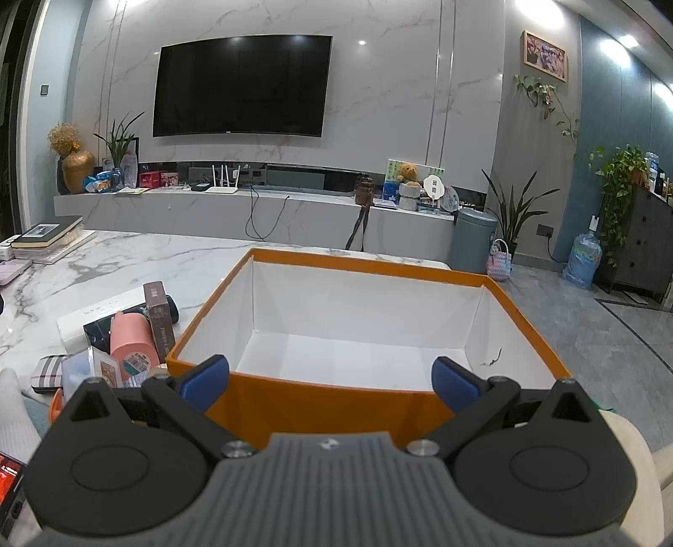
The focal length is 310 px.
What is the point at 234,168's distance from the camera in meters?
1.862

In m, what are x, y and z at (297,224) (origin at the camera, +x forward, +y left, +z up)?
(1.787, 0.189, 0.352)

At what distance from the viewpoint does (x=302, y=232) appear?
1805mm

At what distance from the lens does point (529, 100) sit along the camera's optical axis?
1585mm

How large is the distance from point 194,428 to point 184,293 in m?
0.420

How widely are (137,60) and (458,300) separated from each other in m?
2.561

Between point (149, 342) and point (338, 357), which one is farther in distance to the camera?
point (338, 357)

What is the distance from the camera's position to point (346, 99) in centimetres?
168.3

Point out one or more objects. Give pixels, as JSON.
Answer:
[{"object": "orange box", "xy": [328, 406]}]

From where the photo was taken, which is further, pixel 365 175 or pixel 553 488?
pixel 365 175

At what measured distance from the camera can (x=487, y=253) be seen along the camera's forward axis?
1.620 m

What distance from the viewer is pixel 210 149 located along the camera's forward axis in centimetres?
181.4

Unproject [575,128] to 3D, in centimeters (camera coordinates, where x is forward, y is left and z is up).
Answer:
(159.1, -184.0, 118.0)

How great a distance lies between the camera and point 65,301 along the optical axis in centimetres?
35.9

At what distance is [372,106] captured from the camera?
1697 mm

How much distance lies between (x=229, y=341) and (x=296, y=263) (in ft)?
0.373

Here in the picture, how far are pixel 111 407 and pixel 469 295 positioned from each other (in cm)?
34.5

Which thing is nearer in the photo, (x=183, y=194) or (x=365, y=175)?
(x=183, y=194)
